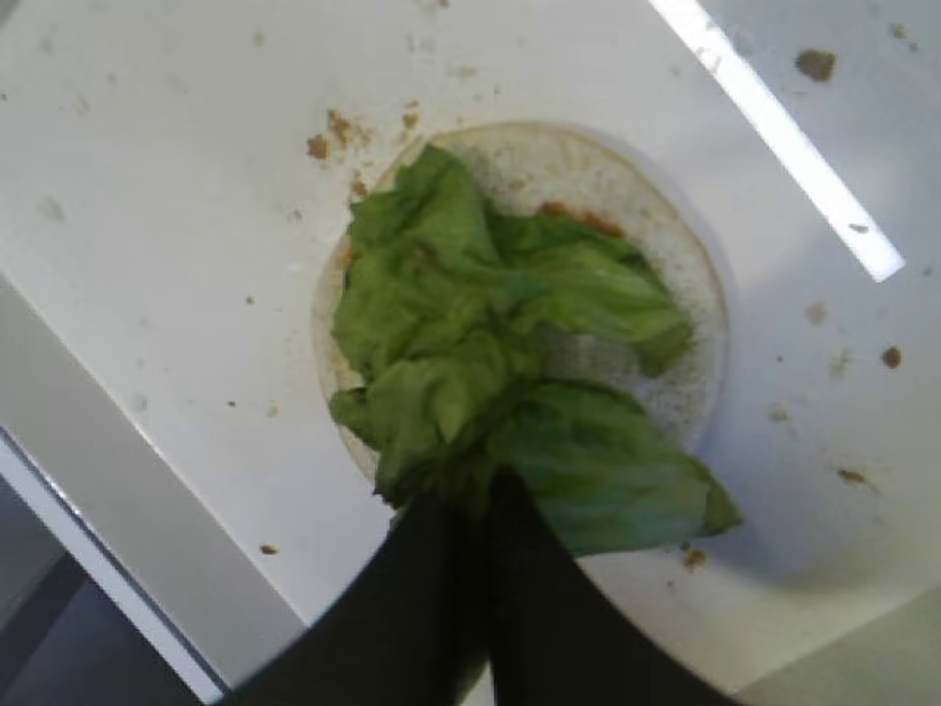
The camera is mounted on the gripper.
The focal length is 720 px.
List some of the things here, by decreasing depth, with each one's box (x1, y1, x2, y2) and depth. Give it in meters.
- brown crumb: [682, 547, 707, 574], 0.169 m
- brown crumb: [307, 134, 329, 160], 0.164 m
- brown crumb: [768, 403, 790, 424], 0.157 m
- brown crumb: [829, 349, 851, 378], 0.153 m
- brown crumb: [804, 302, 828, 325], 0.151 m
- brown crumb: [881, 346, 903, 369], 0.150 m
- round tortilla: [313, 124, 728, 477], 0.145 m
- brown crumb: [538, 202, 625, 238], 0.143 m
- brown crumb: [795, 49, 837, 82], 0.141 m

